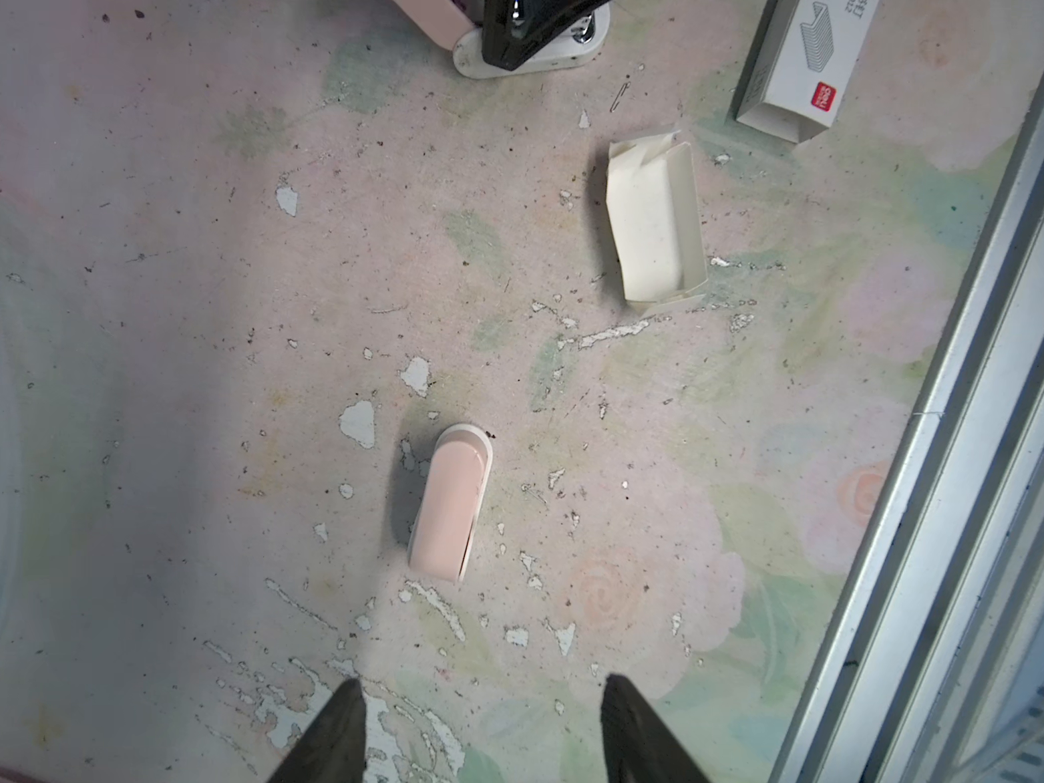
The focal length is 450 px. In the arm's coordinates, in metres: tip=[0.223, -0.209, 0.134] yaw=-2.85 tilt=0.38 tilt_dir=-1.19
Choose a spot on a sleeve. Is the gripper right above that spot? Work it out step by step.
Sleeve: pixel (807, 62)
Spot straight below the gripper: (485, 523)
Offset right in the image ≈ 0.129 m
Offset up in the image ≈ 0.182 m
Image right, in the arm's axes = (cos(yaw), sin(yaw)) = (cos(-2.85), sin(-2.85)) = (-0.958, -0.287)
Image up, in the arm's axes = (-sin(yaw), cos(yaw)) = (0.287, -0.958)
Move = offset right × image right + offset up × image up = 0.129 × (-0.958, -0.287) + 0.182 × (0.287, -0.958) = (-0.071, -0.211) m
New position = tip + move = (0.223, -0.209) + (-0.071, -0.211) = (0.152, -0.420) m
Length of the move = √((-0.071)² + (-0.211)²) = 0.223 m
Lined up (within 0.02 m)? 0.223 ≥ 0.02, so no
